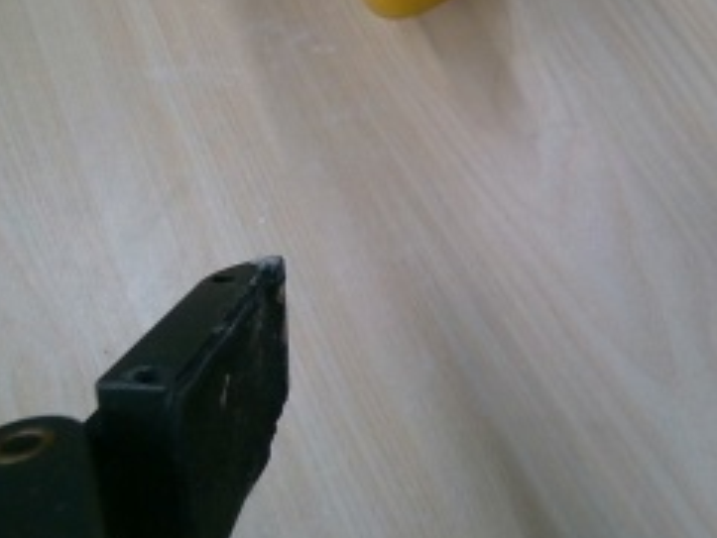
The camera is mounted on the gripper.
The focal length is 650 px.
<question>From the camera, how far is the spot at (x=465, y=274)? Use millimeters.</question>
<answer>195</answer>
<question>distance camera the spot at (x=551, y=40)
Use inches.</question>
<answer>8.4</answer>
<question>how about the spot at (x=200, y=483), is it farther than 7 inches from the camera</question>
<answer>No</answer>
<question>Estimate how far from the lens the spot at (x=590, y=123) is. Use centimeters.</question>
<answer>20.3</answer>
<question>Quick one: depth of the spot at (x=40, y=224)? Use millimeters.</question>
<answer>221</answer>
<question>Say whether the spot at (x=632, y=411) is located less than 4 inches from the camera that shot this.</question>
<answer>No</answer>
